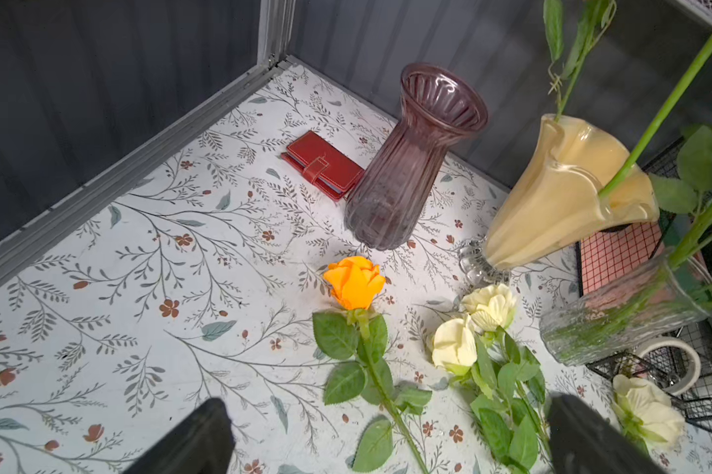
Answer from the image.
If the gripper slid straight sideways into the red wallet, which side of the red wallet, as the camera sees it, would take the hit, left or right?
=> right
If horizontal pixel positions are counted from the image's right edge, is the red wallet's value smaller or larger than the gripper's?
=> larger
